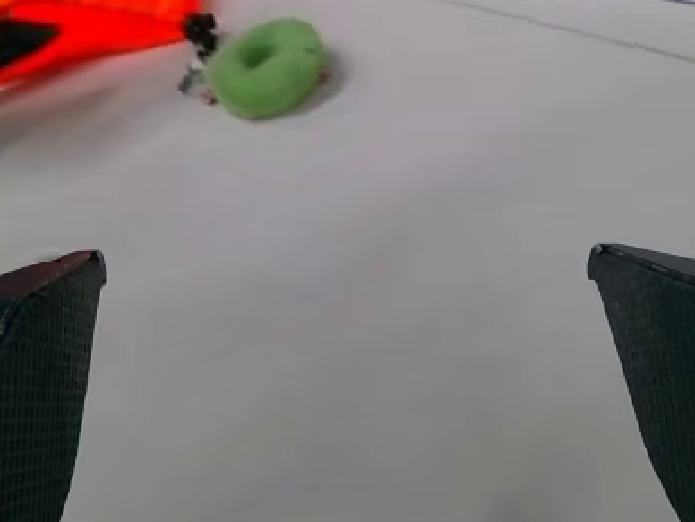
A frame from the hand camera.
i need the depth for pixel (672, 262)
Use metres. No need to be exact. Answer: 0.09
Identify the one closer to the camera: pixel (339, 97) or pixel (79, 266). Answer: pixel (79, 266)
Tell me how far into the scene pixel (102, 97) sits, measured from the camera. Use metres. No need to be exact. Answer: 0.34
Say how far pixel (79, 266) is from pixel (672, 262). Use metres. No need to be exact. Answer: 0.07
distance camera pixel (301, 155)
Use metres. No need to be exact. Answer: 0.28
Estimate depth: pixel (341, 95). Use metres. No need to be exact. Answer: 0.32
